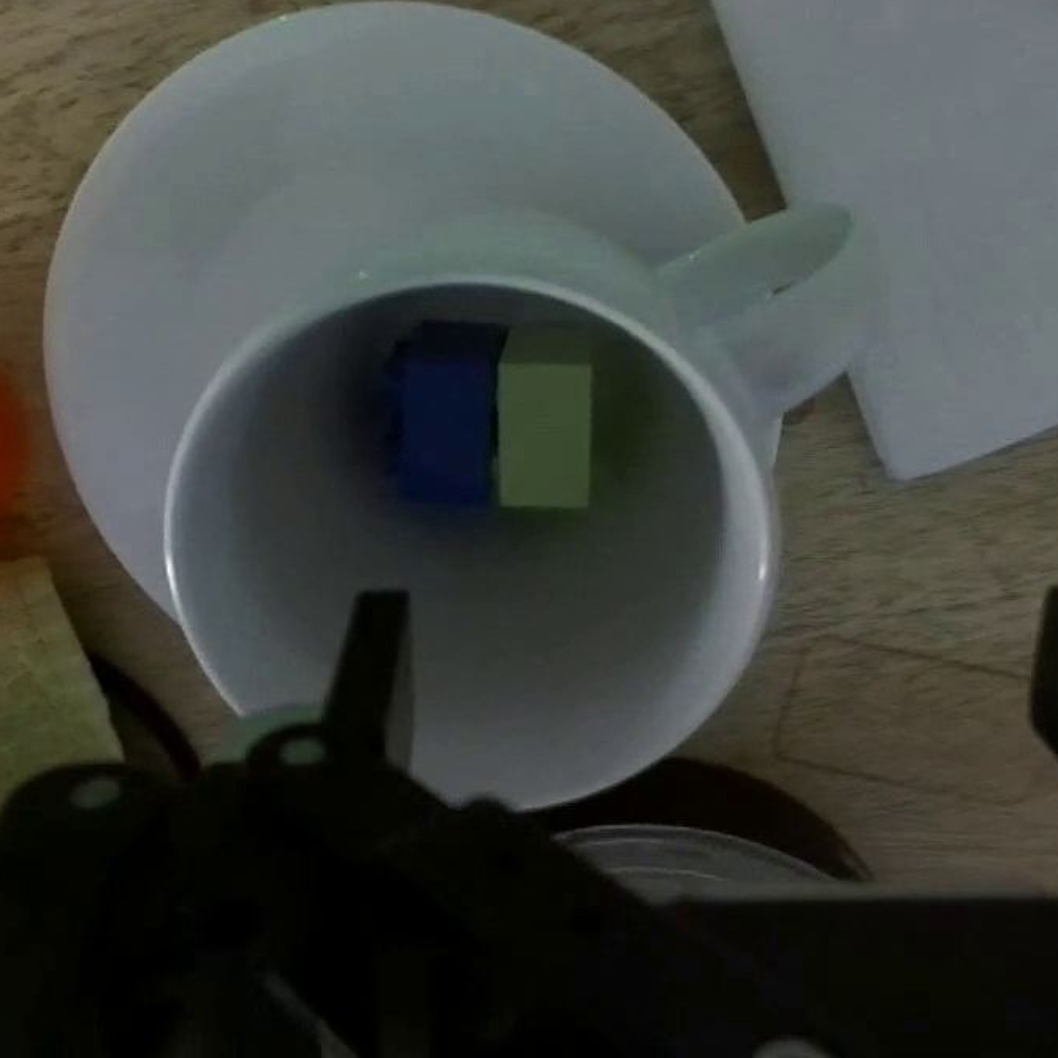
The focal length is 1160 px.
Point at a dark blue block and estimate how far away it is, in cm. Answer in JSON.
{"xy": [444, 417], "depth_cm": 23.9}
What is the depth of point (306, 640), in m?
0.206
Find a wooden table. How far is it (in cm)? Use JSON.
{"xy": [941, 553], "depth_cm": 29.3}
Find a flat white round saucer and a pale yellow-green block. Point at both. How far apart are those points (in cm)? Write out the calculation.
Flat white round saucer: pixel (372, 108), depth ≈ 24.7 cm
Pale yellow-green block: pixel (548, 422), depth ≈ 23.7 cm
Difference in the image plane ≈ 7.7 cm
Depth difference = 24.7 - 23.7 = 1.0 cm
Straight-line distance = √(difference in the image plane² + depth difference²) = √(7.7² + 1.0²) = 7.8 cm
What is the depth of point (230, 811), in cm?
11.2
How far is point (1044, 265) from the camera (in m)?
0.259
